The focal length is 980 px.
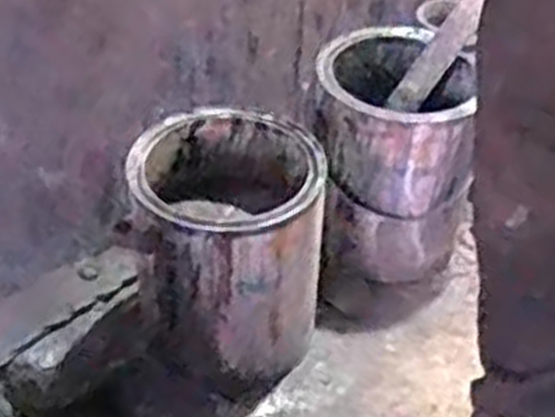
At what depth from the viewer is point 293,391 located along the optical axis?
907mm

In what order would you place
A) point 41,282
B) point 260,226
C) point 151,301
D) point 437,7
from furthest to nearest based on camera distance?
point 437,7 → point 41,282 → point 151,301 → point 260,226

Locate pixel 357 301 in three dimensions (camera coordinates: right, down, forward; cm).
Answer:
(8.0, 9.4, 99.1)

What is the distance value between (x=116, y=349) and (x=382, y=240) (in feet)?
0.943

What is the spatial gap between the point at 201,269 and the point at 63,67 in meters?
0.227

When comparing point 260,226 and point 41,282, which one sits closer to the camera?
point 260,226

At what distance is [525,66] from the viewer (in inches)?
21.31

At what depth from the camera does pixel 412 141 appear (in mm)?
895

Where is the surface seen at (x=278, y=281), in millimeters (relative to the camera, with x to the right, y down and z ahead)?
(0, 61, 827)

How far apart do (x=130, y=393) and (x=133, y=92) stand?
0.312 metres

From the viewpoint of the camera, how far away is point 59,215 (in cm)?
96.3

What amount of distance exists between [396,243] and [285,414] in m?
0.220

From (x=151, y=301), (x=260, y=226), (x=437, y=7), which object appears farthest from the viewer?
(x=437, y=7)

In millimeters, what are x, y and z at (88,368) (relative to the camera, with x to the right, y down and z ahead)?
(-186, 158, 956)

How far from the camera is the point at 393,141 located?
906 mm

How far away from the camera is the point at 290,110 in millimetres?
1169

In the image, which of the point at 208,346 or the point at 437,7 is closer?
the point at 208,346

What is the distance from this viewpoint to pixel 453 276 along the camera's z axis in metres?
1.030

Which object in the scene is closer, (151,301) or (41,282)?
(151,301)

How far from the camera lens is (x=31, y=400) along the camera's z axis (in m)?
0.931

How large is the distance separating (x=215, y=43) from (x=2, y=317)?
1.146ft

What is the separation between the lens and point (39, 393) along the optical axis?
3.076 ft

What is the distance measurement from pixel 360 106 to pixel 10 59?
31.4 cm
